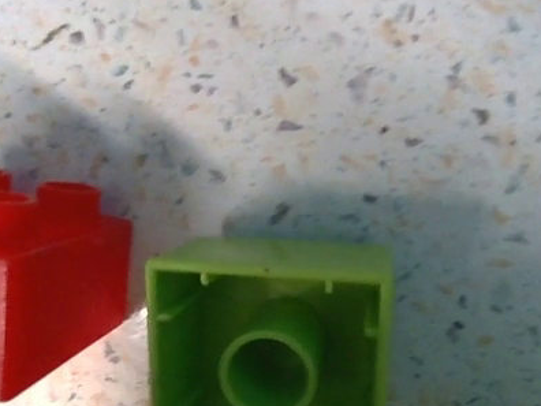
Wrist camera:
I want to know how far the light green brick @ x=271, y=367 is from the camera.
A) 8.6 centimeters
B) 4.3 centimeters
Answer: A
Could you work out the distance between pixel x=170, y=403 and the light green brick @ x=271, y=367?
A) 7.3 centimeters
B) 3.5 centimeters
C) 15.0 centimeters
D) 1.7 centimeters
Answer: D
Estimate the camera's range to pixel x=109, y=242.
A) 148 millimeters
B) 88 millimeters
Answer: B
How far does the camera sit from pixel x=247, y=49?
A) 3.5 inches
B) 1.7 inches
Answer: A
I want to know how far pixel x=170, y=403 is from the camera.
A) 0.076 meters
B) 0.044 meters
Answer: A
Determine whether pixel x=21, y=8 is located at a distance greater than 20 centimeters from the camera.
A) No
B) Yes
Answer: A
